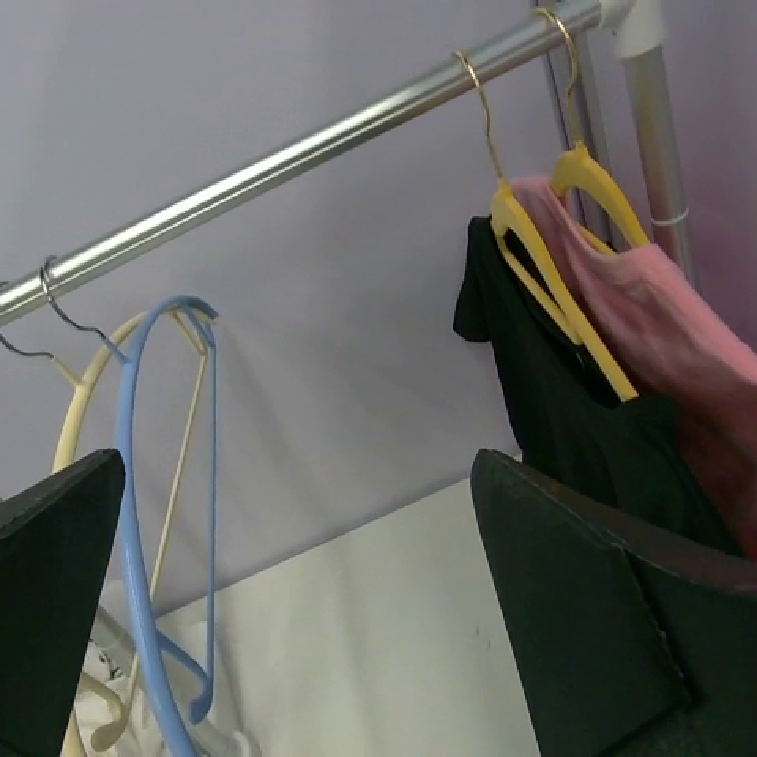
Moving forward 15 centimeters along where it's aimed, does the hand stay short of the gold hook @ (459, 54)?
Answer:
Yes.
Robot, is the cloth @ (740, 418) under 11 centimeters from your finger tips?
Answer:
No.
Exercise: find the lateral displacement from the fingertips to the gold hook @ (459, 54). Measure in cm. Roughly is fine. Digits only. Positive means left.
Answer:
-9
